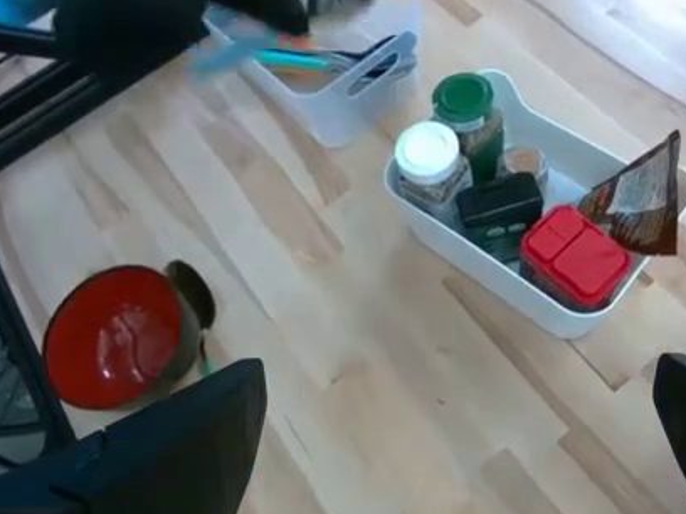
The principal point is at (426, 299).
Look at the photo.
Determine the vector, in m, from the camera's origin to the brown pouch, with components along x right, y forward, z up.
(0.150, 0.375, 0.068)

